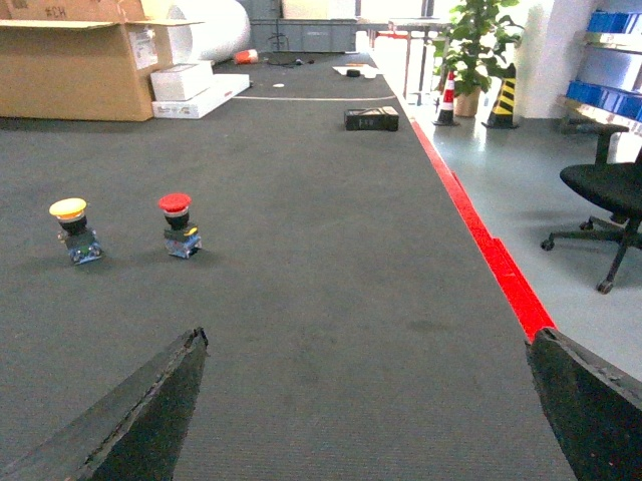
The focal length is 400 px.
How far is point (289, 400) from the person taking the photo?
1.122 ft

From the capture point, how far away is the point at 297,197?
713 mm

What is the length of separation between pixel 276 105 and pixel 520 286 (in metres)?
1.079

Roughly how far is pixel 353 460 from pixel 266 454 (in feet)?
0.215

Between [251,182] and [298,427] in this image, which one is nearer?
[298,427]

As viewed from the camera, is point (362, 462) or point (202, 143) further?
point (202, 143)

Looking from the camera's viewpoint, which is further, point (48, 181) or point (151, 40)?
point (151, 40)

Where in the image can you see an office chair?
(608, 200)

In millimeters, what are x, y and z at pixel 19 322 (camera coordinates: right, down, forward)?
(-324, 77, 423)

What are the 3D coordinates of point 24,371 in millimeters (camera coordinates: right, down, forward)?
(-276, 112, 367)

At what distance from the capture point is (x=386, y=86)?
1650 mm

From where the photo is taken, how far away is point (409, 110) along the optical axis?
1268mm

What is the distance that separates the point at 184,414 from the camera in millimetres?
89

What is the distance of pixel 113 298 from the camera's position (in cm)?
45.8

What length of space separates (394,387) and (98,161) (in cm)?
81.3

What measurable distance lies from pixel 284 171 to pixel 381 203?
0.234 m

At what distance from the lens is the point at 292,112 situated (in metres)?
1.257

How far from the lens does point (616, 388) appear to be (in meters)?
0.073
